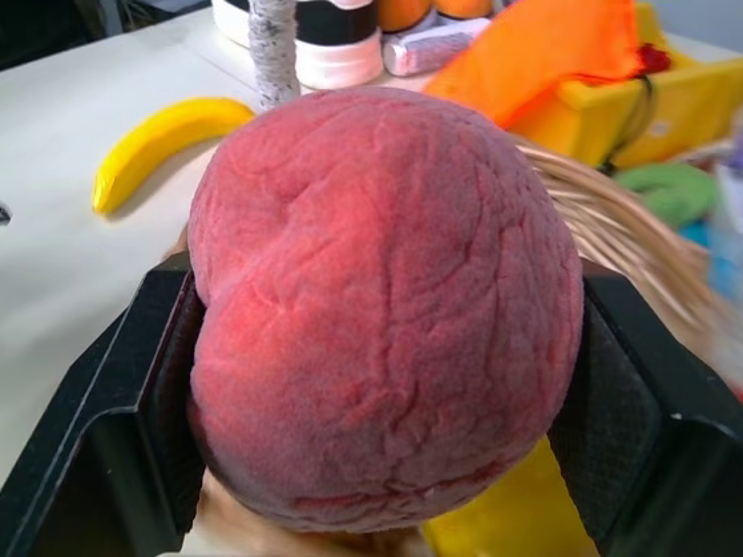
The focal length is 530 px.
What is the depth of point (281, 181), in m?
0.066
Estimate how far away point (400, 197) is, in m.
0.060
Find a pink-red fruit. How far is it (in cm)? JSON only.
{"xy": [383, 306], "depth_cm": 5.8}
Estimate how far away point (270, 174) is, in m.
0.068
